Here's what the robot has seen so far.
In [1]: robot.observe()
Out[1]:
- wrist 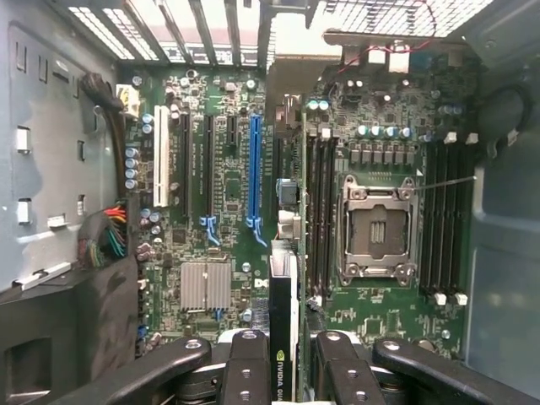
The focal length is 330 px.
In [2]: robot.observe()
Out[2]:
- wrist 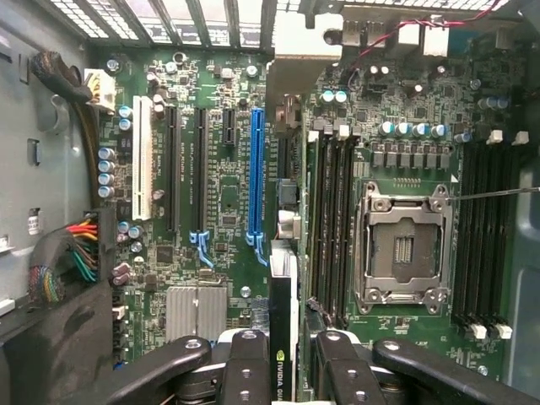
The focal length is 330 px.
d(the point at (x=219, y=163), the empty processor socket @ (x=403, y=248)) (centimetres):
16
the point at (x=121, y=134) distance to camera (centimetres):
24
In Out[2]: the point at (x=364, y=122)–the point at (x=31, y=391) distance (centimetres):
25
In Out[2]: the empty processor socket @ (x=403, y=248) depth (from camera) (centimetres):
26
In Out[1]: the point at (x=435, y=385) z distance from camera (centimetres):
9
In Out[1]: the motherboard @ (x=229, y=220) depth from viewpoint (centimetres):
30
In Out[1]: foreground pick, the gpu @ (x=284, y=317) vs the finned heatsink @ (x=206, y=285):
gpu
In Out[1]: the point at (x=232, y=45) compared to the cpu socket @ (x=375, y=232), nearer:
point at (x=232, y=45)
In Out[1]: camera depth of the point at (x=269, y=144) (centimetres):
30
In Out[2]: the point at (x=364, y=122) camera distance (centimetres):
25
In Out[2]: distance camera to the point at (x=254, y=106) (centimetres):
25
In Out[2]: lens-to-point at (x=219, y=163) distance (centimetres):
25
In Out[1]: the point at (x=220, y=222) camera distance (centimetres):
30
